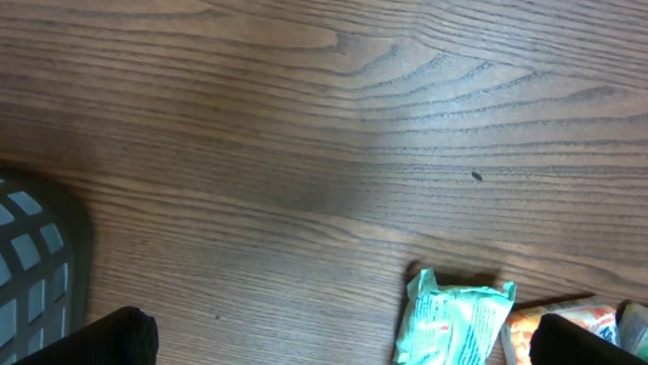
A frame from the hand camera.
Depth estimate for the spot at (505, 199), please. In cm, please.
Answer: 27
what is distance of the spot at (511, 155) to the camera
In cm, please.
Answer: 27
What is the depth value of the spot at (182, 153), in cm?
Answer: 28
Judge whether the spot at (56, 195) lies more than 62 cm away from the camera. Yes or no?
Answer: no
